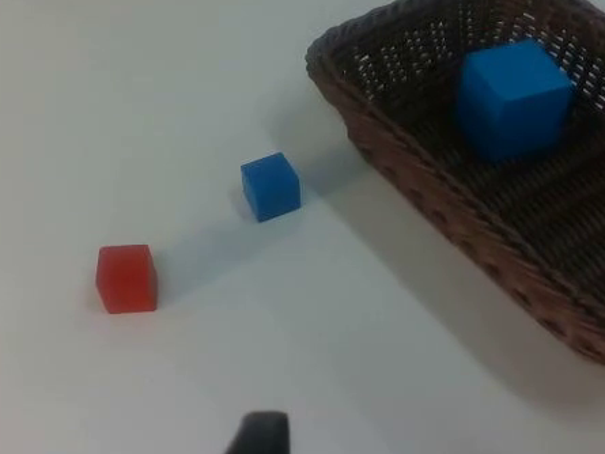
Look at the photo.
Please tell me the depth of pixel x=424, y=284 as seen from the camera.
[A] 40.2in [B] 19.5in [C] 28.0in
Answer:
B
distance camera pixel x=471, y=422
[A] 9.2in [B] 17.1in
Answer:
B
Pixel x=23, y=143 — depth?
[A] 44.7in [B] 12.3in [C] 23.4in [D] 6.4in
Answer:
C
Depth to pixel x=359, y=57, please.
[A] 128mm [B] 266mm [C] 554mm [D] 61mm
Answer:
C
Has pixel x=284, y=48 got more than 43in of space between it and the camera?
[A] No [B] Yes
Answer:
A
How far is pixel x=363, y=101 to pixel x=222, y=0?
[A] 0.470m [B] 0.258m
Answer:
B
